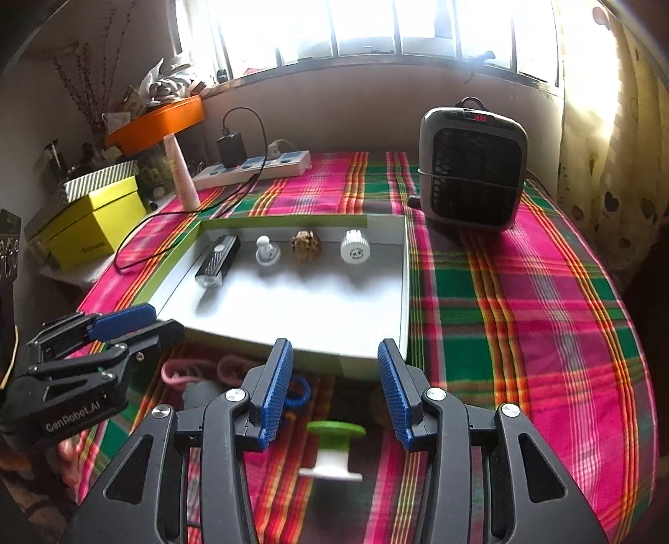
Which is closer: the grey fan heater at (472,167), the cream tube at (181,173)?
grey fan heater
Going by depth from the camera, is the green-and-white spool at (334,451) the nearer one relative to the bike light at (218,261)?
Yes.
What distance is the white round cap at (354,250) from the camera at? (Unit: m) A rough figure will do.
0.23
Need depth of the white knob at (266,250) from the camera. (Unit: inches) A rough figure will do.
10
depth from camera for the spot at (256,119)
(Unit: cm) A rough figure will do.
53
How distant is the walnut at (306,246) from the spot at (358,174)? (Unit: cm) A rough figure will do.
23
